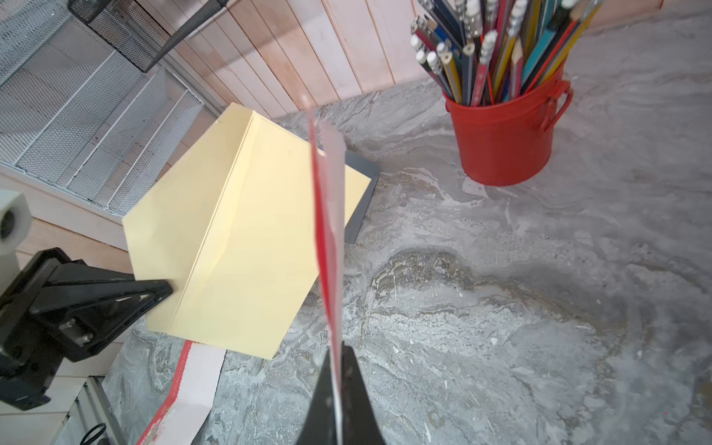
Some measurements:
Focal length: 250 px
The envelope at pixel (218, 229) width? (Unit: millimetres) 171 millimetres
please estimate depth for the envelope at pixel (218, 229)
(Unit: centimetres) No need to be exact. 21 centimetres
